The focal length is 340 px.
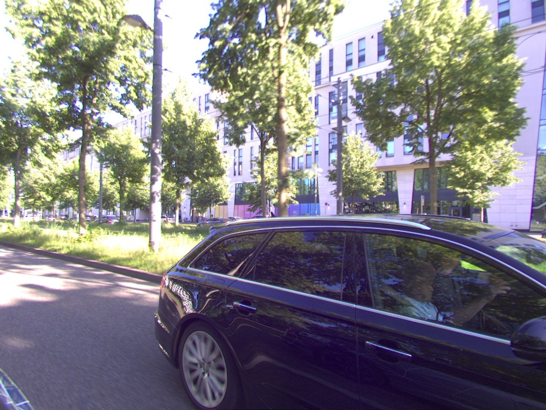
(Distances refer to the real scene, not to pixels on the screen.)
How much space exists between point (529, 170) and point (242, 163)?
130 feet

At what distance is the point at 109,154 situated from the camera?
3433cm

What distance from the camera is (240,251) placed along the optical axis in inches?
498

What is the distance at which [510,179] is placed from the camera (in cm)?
2373

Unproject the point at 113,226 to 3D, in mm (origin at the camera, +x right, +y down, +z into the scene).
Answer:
(-16220, 2156, 34246)

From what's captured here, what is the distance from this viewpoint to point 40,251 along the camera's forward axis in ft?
39.5

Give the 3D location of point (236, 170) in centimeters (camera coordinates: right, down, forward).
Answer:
(-652, -586, 5970)

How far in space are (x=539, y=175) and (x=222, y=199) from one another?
3316 cm

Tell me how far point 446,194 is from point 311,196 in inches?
701

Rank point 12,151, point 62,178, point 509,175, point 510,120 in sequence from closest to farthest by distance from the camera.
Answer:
point 510,120
point 12,151
point 509,175
point 62,178

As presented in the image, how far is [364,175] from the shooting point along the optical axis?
29957mm

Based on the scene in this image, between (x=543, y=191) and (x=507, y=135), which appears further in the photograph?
(x=543, y=191)

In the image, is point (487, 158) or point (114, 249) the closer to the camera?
point (114, 249)

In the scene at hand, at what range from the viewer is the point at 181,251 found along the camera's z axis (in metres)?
9.38

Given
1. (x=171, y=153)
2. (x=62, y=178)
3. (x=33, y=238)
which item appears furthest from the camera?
(x=62, y=178)

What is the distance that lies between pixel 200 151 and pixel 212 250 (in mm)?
22875

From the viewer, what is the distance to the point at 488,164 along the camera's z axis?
24.6 m

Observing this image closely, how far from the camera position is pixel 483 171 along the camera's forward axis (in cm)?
2316

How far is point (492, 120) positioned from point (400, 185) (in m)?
27.6

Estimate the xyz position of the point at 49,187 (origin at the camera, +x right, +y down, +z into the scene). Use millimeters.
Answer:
(-30317, -2381, 45419)

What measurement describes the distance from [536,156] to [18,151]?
4245 centimetres

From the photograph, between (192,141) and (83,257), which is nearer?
(83,257)

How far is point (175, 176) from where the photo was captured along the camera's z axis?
28147 mm
